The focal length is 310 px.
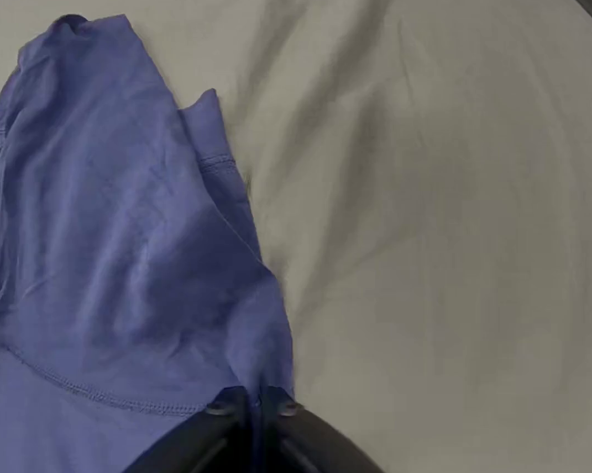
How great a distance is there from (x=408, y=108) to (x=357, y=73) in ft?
0.125

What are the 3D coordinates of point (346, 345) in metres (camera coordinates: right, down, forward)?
(0.022, 0.045, 0.125)

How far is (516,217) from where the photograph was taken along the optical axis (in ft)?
0.478

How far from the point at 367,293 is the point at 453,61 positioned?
177 millimetres

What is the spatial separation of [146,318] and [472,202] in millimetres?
184

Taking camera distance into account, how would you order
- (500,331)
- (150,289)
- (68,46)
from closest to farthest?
(500,331) → (150,289) → (68,46)

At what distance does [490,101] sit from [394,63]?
6.8cm

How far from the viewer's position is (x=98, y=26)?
7.50 inches

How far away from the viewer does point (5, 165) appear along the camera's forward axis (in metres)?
0.153

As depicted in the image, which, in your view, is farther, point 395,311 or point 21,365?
point 21,365

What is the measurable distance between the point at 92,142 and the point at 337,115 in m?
0.154

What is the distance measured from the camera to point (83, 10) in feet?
0.763

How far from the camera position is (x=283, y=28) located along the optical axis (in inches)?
7.60

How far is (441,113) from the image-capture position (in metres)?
0.167

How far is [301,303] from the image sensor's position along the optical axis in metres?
0.131

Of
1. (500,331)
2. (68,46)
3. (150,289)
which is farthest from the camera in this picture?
(68,46)

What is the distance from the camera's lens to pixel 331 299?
0.430 feet

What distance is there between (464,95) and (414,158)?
71mm

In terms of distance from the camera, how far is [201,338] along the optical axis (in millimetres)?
162

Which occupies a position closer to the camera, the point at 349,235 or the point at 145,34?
the point at 349,235

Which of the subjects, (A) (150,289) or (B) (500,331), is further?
(A) (150,289)

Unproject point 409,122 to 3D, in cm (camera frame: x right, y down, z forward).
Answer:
(6.5, -6.4, 16.4)

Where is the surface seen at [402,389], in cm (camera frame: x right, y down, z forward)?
(4.7, 6.3, 11.8)
